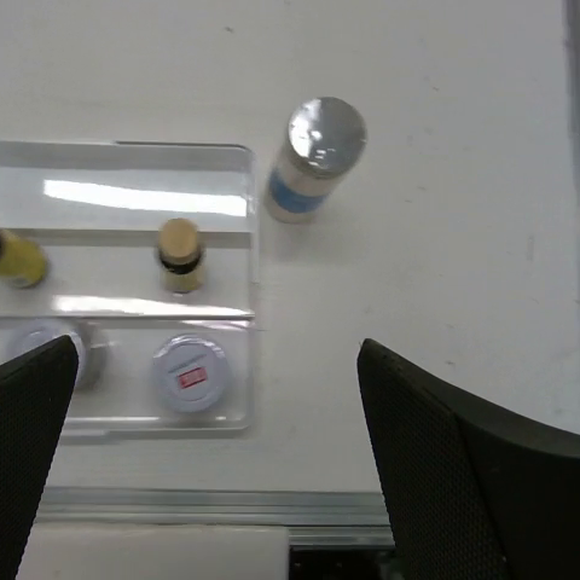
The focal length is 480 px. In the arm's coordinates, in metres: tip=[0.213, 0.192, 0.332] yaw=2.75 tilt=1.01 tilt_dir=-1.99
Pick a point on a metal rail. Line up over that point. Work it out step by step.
Metal rail: pixel (212, 505)
Where the gripper would land: (214, 353)
Error right in the image ≈ 0.001 m
Error up in the image ≈ -0.146 m
Image right, in the arm's axes = (cos(yaw), sin(yaw)) = (cos(2.75), sin(2.75)) = (-0.924, 0.382)
Image up, in the arm's axes = (-sin(yaw), cos(yaw)) = (-0.382, -0.924)
Move = error right × image right + error up × image up = 0.001 × (-0.924, 0.382) + (-0.146) × (-0.382, -0.924) = (0.055, 0.135) m
New position = tip + move = (0.213, 0.192) + (0.055, 0.135) = (0.268, 0.327) m
Length of the move = √(0.055² + 0.135²) = 0.146 m
Already lined up (within 0.02 m)? 0.146 ≥ 0.02, so no
